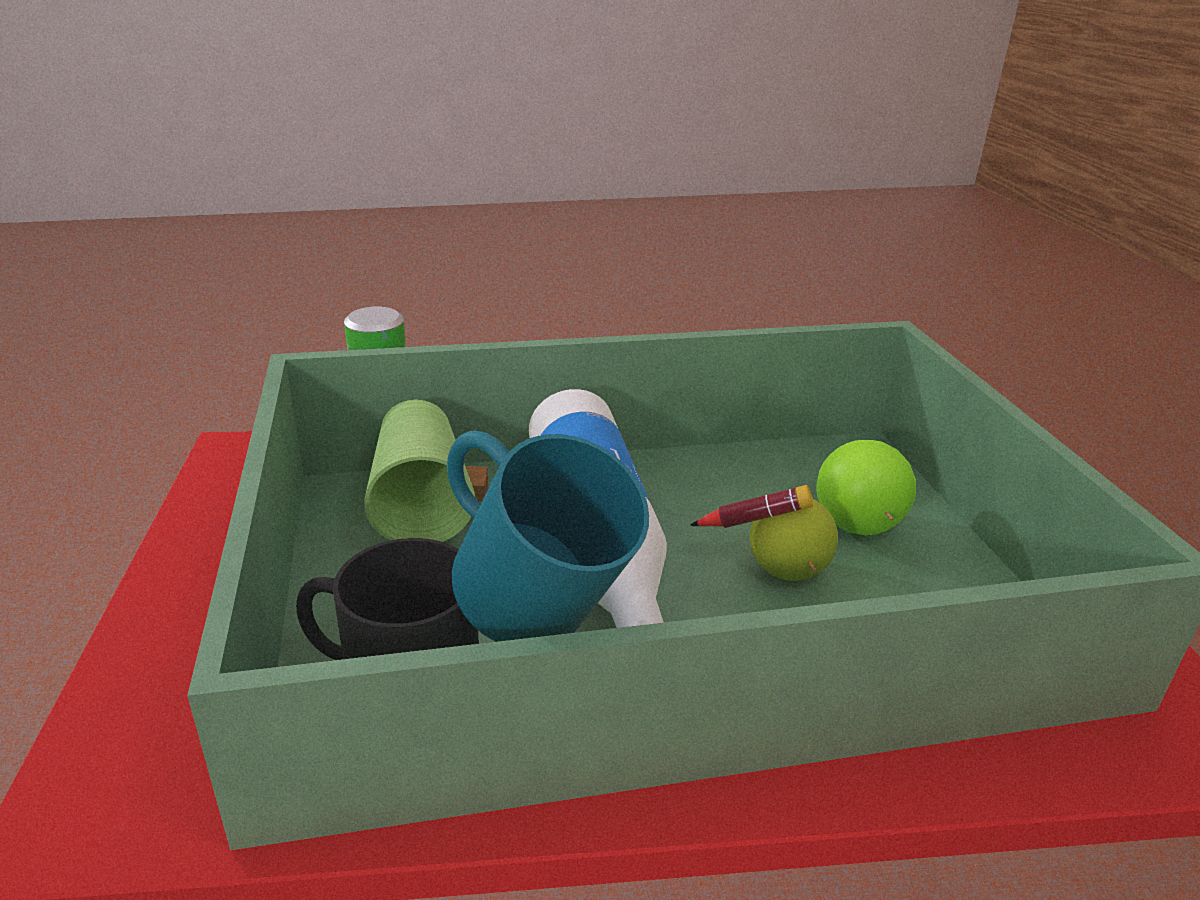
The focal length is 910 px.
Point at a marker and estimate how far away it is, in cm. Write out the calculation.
Location: (758, 508)
Endpoints: (690, 525), (811, 495)
Size in the image = √((811 − 690)² + (525 − 495)²) = 125 px
Physical size ≈ 9.6 cm
Depth = focal length × physical size / size in the image = 910 × 9.6 / 125 = 69.9 cm
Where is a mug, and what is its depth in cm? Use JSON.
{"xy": [555, 516], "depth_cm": 57.3}
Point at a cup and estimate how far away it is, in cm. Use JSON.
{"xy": [417, 483], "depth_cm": 77.7}
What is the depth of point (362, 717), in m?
0.475
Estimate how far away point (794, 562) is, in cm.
68.8
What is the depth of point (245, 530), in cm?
56.2
